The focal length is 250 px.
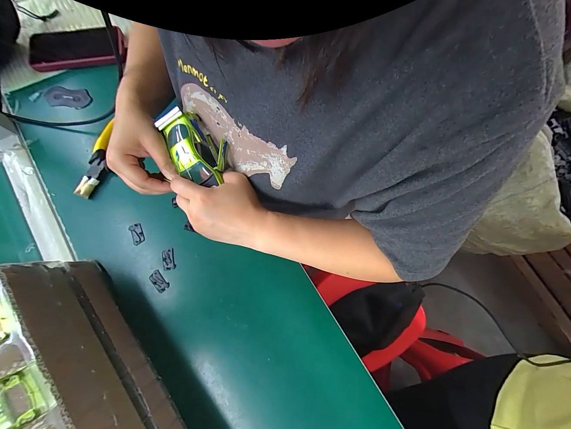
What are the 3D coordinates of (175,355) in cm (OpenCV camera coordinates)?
(-16.5, 21.1, 37.7)

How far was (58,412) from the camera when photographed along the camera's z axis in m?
0.223

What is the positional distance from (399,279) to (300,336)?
0.585ft

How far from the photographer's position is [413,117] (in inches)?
6.59

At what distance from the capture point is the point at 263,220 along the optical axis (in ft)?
0.999

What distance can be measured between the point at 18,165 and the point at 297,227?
48.8 cm

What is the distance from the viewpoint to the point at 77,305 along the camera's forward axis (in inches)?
12.63

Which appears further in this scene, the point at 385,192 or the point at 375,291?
the point at 375,291

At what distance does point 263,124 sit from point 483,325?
1.392 meters

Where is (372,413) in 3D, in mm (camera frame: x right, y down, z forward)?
(128, 293, 370)

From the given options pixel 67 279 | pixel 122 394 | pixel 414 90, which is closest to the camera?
pixel 414 90

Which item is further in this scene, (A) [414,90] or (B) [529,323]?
(B) [529,323]

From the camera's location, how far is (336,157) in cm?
23.1

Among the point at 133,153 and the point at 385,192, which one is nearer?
the point at 385,192

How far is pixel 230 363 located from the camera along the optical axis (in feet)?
1.234

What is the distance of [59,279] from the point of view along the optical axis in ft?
1.018

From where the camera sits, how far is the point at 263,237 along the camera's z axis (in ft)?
1.002

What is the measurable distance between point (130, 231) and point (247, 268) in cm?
20.1

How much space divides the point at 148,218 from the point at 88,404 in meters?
0.253

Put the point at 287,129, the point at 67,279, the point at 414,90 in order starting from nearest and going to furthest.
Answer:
the point at 414,90 < the point at 287,129 < the point at 67,279

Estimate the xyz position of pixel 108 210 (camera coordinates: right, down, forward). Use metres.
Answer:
(-0.299, -0.007, 0.425)

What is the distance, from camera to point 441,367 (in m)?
0.699
